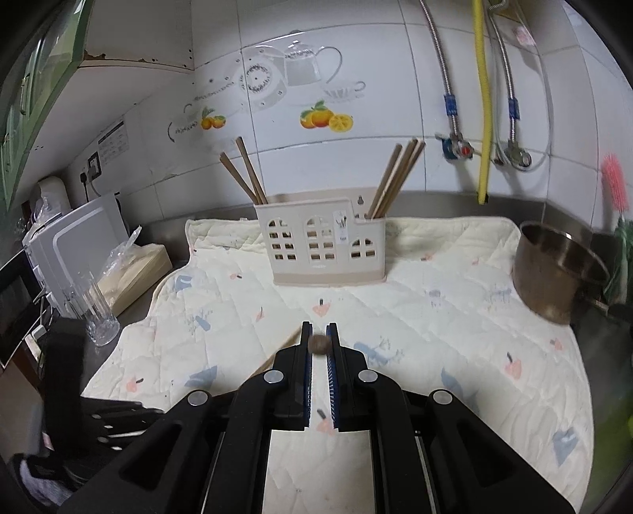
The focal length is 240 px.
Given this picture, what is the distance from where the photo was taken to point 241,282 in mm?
439

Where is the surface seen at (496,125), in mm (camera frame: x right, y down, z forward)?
(342, -271, 303)

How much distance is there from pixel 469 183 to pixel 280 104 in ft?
1.335

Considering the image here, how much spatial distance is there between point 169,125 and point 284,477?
2.244 ft

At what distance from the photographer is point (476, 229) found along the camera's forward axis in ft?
1.318

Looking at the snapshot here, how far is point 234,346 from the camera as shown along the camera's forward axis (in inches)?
11.89

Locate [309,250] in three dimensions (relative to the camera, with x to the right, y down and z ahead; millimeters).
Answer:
(-10, -28, 371)

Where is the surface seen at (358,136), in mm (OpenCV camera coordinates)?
(81, -248, 404)

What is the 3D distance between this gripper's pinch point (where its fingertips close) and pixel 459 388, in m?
0.182

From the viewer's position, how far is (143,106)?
410 millimetres

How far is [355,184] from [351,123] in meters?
0.122

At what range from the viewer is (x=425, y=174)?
41.4 cm

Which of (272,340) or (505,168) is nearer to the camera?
(272,340)

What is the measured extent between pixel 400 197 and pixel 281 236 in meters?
0.237

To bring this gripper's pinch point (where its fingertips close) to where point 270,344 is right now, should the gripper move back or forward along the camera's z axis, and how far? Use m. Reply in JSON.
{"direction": "forward", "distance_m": 0.170}

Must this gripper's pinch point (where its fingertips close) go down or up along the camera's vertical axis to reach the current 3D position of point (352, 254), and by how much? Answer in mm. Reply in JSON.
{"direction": "up", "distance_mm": 58}

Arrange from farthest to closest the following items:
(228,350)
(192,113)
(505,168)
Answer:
(192,113) > (505,168) > (228,350)

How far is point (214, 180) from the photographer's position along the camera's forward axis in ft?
1.644

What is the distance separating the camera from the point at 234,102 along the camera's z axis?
399 millimetres

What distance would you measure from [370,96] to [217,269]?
18.21 inches

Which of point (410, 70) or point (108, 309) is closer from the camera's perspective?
point (410, 70)

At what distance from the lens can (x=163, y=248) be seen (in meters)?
0.545

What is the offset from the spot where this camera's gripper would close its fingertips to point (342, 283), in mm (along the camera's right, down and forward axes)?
(43, -13, 261)

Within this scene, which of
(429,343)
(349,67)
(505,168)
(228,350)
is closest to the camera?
(429,343)

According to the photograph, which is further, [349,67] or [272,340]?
[349,67]

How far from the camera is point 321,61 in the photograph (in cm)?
33.4

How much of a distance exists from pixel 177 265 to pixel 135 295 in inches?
6.16
